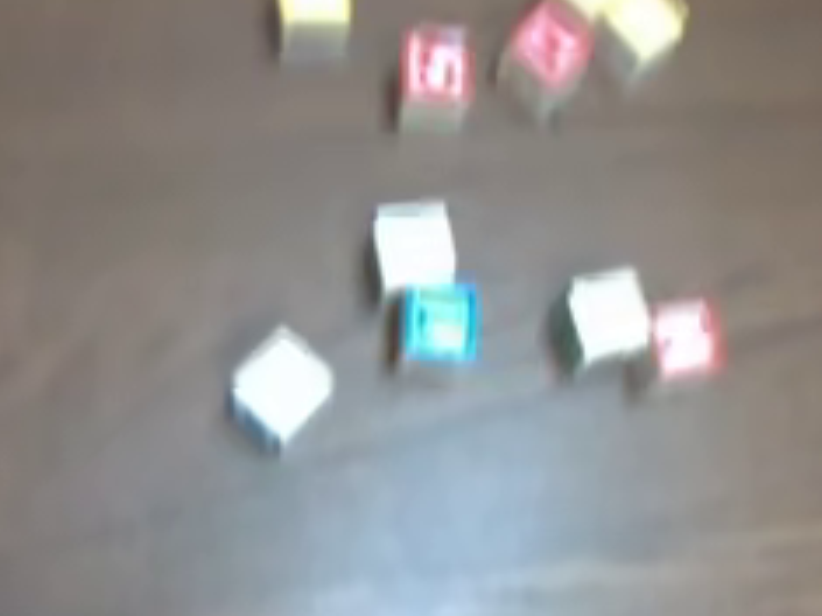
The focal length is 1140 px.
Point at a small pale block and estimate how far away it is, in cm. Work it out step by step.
Position in the image: (288, 383)
Endpoints: (244, 423), (314, 354)
Size in pixels = √((314 - 244)² + (423 - 354)²) = 98 px
Actual size ≈ 3.9 cm
Distance from the camera = focal length × actual size / size in pixels = 1140 × 3.9 / 98 = 45.4 cm
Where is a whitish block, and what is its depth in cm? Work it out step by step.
Position in the image: (606, 302)
Endpoints: (592, 273), (613, 358)
Size in pixels = √((613 - 592)² + (358 - 273)²) = 88 px
Actual size ≈ 3.9 cm
Distance from the camera = focal length × actual size / size in pixels = 1140 × 3.9 / 88 = 50.5 cm
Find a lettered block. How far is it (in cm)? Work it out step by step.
Position in the image: (435, 50)
Endpoints: (433, 26), (433, 131)
Size in pixels = 131 - 26 = 105 px
Actual size ≈ 4.5 cm
Distance from the camera = focal length × actual size / size in pixels = 1140 × 4.5 / 105 = 48.9 cm
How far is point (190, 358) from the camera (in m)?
0.47
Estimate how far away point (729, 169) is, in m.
0.56
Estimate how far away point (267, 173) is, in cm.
50.0
